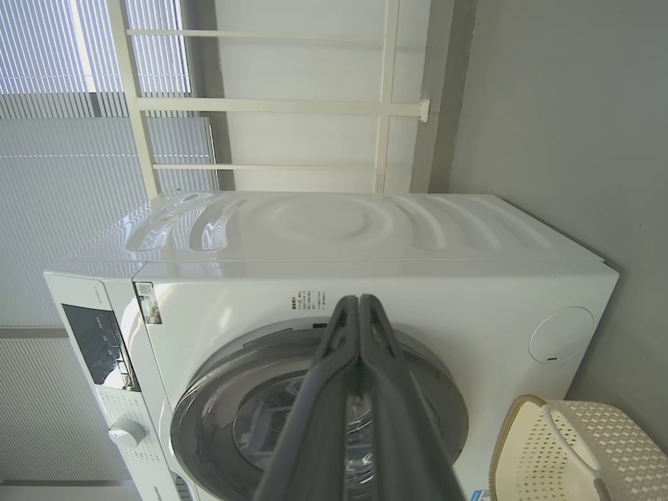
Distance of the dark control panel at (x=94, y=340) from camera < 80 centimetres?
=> Yes.
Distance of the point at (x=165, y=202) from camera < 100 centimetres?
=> Yes.
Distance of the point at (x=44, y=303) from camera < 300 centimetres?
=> Yes.
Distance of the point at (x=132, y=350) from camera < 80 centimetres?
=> Yes.
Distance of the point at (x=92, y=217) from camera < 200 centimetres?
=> Yes.
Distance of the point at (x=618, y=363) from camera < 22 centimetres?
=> No.
